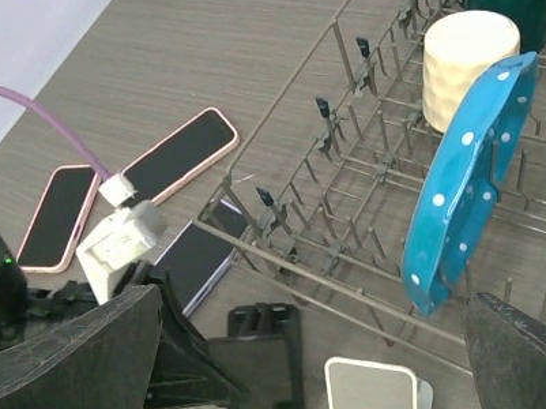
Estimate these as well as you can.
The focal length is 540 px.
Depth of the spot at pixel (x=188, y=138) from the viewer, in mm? 689 millimetres.
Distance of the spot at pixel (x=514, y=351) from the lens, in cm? Somewhere near 11 centimetres.
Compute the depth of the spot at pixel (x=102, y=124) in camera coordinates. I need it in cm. It's roughly 77 centimetres from the lens.
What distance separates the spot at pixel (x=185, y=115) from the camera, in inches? It's about 29 inches away.
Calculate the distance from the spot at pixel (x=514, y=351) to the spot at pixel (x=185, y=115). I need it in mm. I'd say 660 millimetres.
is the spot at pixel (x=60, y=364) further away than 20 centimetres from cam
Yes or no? no
